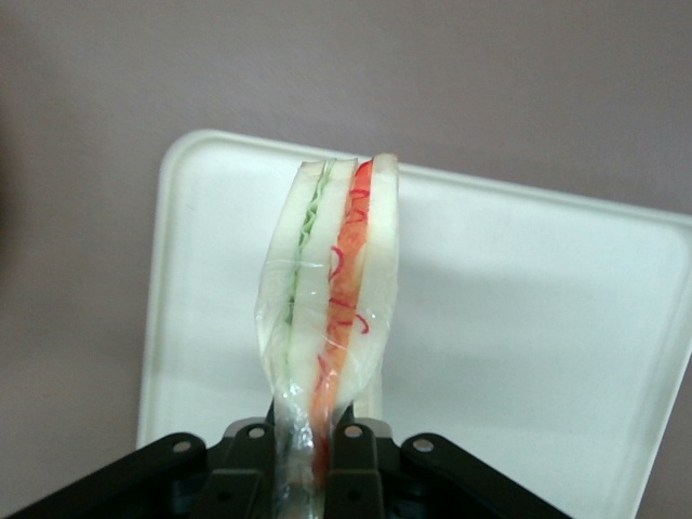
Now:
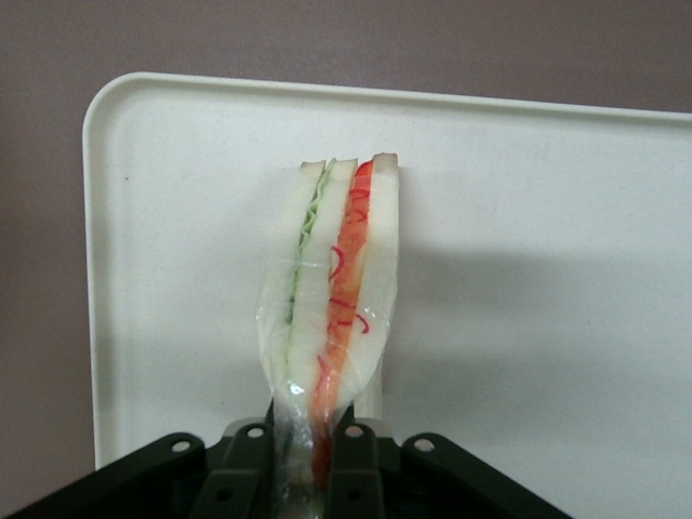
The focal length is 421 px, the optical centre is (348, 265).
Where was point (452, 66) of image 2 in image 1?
[446, 150]
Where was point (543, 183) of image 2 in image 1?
[504, 239]
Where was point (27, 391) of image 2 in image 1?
[84, 369]
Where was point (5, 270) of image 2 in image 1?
[80, 270]
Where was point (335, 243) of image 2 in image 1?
moved
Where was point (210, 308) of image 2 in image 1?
[246, 312]
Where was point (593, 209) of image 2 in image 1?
[537, 260]
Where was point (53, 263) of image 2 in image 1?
[121, 267]
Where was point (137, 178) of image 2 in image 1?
[200, 208]
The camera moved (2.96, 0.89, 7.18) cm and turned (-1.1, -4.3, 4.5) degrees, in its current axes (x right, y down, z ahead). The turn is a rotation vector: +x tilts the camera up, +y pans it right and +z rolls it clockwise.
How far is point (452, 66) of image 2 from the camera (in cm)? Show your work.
Same point in image 1: (446, 150)
Lens distortion: small
With the camera's turn undone = (446, 150) rotated by (1.1, 4.3, -4.5) degrees = (471, 130)
Parallax in y = 130 - 66 = 64 px
Pixels from centre = 130 - 265 = -135 px
Depth = (focal length * move down - pixels from centre * move ahead) / parallax = (421 * 0.89 - (-135) * 7.18) / 64 = (374.69 - (-969.3)) / 64 = 1343.99 / 64 = 21.0 cm
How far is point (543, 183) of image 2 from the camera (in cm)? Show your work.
Same point in image 1: (504, 239)
Lens distortion: small
With the camera's turn undone = (504, 239) rotated by (1.1, 4.3, -4.5) degrees = (538, 216)
Parallax in y = 216 - 183 = 33 px
Pixels from centre = 216 - 265 = -49 px
Depth = (focal length * move down - pixels from centre * move ahead) / parallax = (421 * 0.89 - (-49) * 7.18) / 33 = (374.69 - (-351.82)) / 33 = 726.51 / 33 = 22.0 cm
